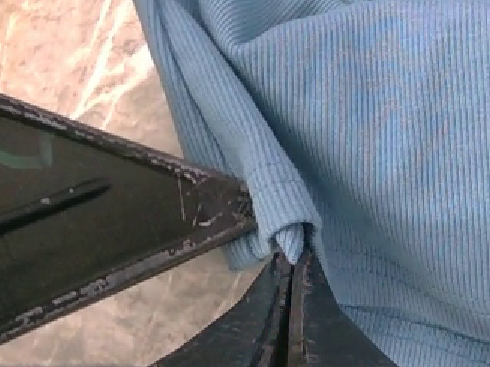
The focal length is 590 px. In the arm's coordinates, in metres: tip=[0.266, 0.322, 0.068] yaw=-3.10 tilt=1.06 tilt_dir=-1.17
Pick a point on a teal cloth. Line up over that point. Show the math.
Teal cloth: at (481, 65)
Going straight down, the gripper lands at: (357, 265)
Error right in the image ≈ 0.042 m
Error up in the image ≈ 0.051 m
Image right, in the arm's axes = (cos(yaw), sin(yaw)) = (cos(-3.10), sin(-3.10)) = (-0.999, -0.042)
Image up, in the arm's axes = (-sin(yaw), cos(yaw)) = (0.042, -0.999)
Move = error right × image right + error up × image up = 0.042 × (-0.999, -0.042) + 0.051 × (0.042, -0.999) = (-0.040, -0.053) m
New position = tip + move = (0.266, 0.322) + (-0.040, -0.053) = (0.226, 0.269) m
Length of the move = √((-0.040)² + (-0.053)²) = 0.066 m
Lined up to begin with (within 0.02 m)? 0.066 ≥ 0.02, so no
